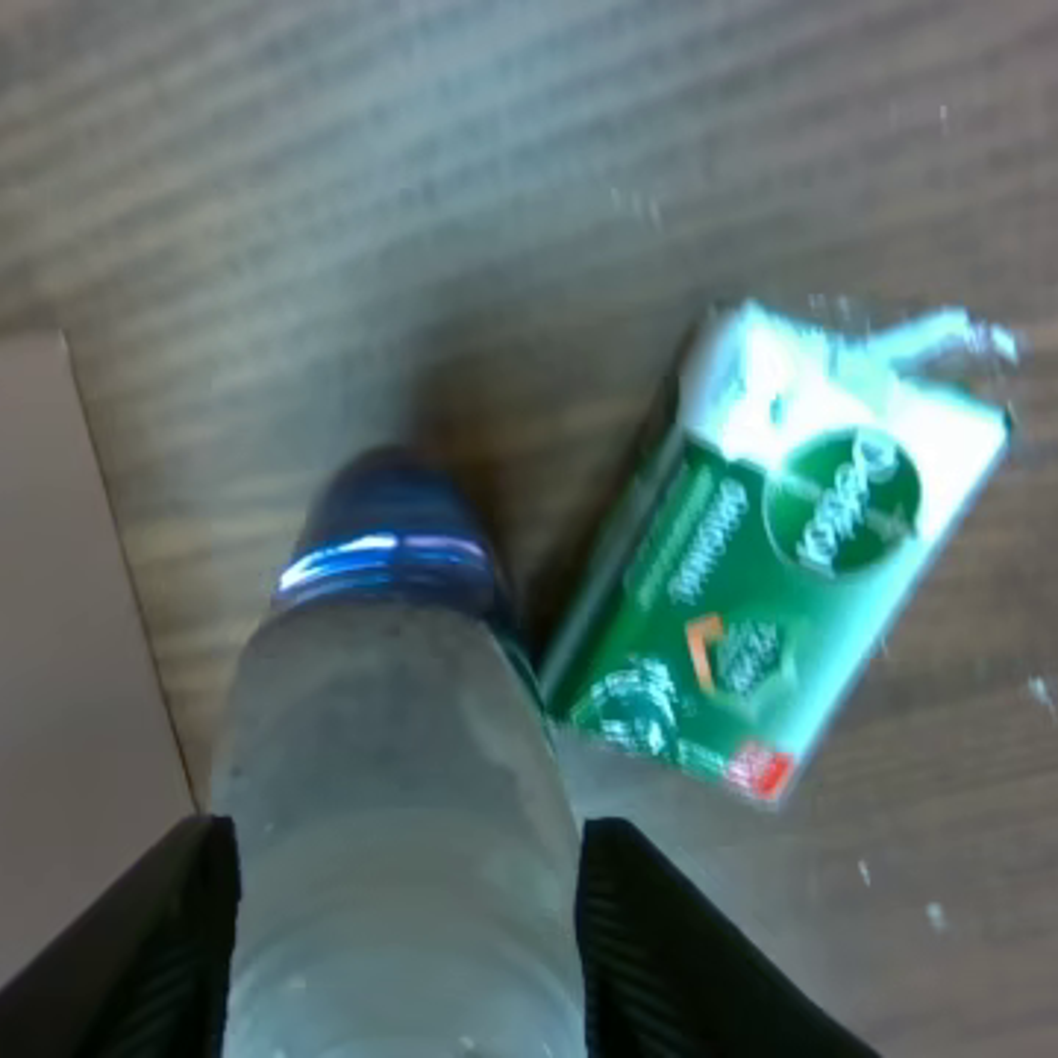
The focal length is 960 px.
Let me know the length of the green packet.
~0.095m

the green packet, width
~0.053m

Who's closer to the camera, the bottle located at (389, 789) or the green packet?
the bottle

